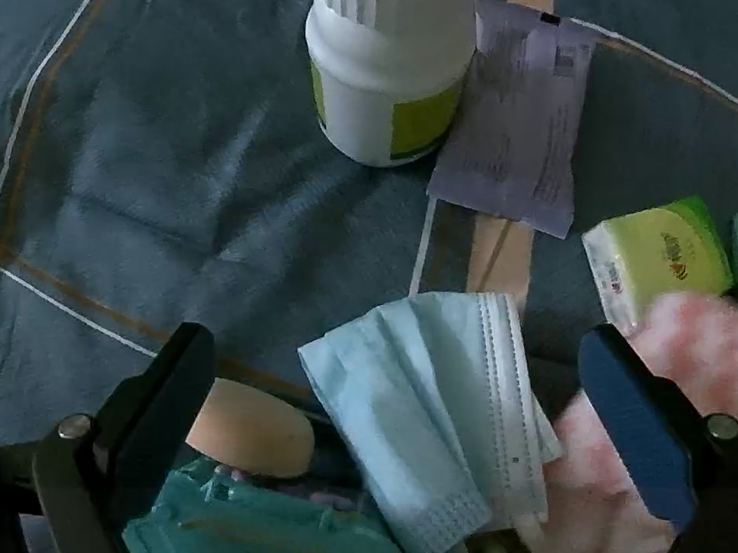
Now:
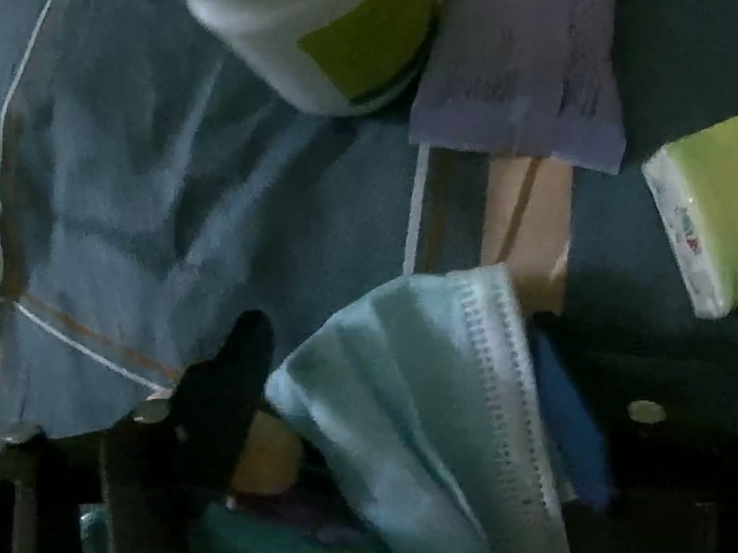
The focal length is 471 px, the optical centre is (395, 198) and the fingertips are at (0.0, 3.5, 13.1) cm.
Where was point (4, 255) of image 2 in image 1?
out of view
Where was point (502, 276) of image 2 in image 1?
[508, 297]
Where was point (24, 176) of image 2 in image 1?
[45, 145]
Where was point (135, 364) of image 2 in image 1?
[157, 340]
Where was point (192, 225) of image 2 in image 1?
[232, 227]
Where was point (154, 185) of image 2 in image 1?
[198, 188]
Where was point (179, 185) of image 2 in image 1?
[225, 192]
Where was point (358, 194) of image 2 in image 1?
[380, 227]
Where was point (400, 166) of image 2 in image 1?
[414, 211]
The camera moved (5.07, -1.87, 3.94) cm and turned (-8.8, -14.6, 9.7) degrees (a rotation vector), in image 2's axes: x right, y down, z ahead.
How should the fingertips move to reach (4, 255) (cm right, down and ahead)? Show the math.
In image 1: out of view, so can't triangulate
Depth ≈ 16.6 cm
Right of the camera ≈ -18.6 cm
Down from the camera ≈ 2.7 cm
From the fingertips = (right, down, depth) − fingertips = (-18.6, 2.7, 16.6) − (0.0, 3.5, 13.1) = (-18.6, -0.8, 3.5) cm
Between the fingers? no
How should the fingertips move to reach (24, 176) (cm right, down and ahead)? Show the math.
In image 1: (45, 145)
Lens distortion: too large to triangulate
Depth ≈ 16.5 cm
Right of the camera ≈ -16.8 cm
Down from the camera ≈ -1.0 cm
From the fingertips = (right, down, depth) − fingertips = (-16.8, -1.0, 16.5) − (0.0, 3.5, 13.1) = (-16.8, -4.5, 3.4) cm
Between the fingers? no
